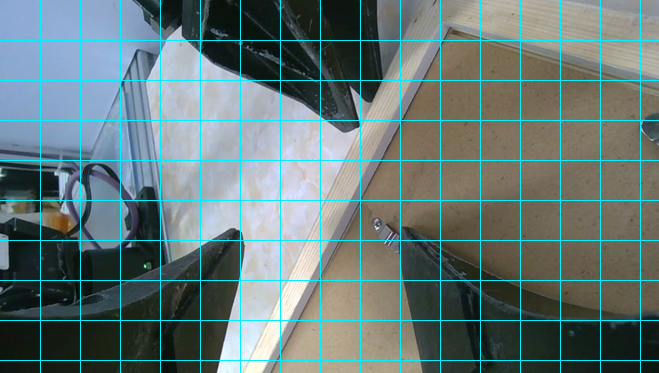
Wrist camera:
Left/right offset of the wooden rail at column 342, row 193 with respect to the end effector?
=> I'd say 10 mm right.
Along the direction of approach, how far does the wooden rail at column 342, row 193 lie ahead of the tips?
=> Looks like 29 mm.
